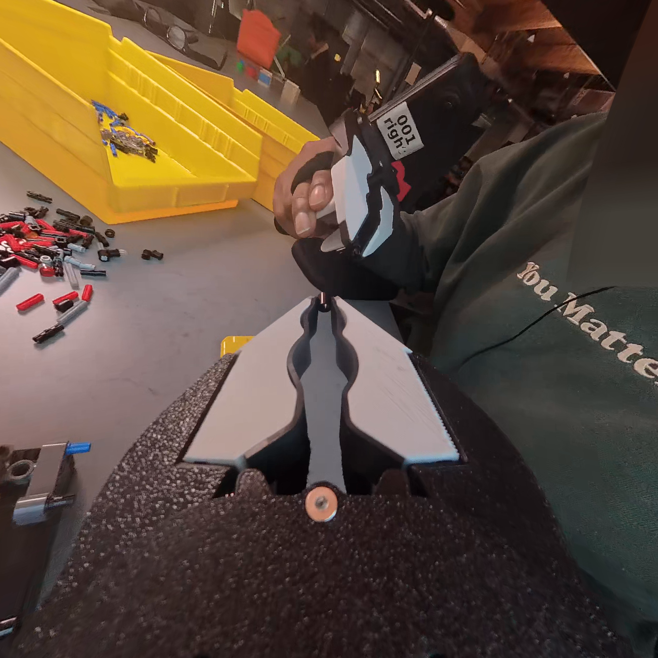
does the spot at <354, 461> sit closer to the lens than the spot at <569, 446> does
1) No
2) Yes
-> 2)
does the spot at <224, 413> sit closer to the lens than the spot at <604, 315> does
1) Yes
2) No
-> 1)
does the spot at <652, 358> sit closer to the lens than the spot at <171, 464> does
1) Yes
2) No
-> 2)
